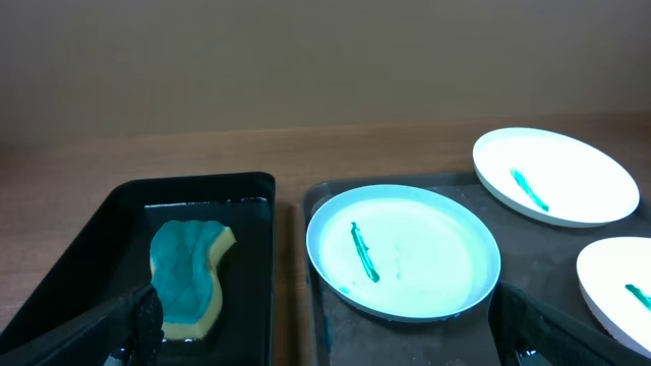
The point at <383, 64> appears at a camera distance of 56.2 cm.
The point at <221, 82> appears at a camera distance of 55.2 cm.
The point at <135, 182> appears at a camera distance of 38.4 cm.
The point at <436, 77> appears at a camera distance of 58.3 cm.
